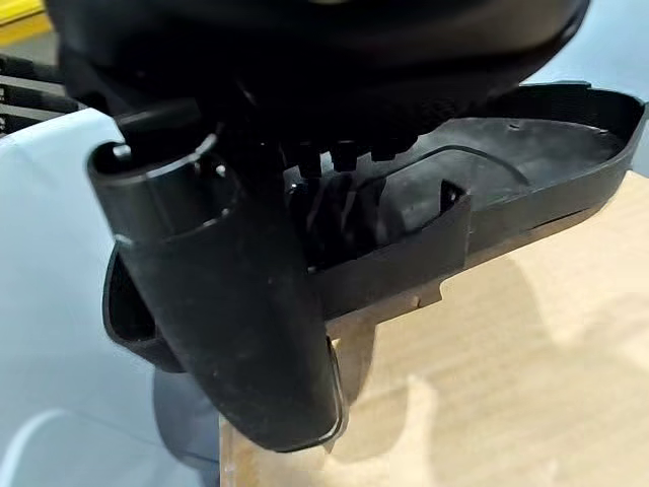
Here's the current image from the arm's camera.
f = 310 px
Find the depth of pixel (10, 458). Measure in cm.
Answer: approx. 14.6cm
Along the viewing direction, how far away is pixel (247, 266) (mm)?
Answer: approx. 63mm
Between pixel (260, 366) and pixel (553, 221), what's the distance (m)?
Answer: approx. 0.133m
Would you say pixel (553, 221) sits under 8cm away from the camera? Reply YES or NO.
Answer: NO
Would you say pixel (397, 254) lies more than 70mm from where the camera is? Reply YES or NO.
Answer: YES
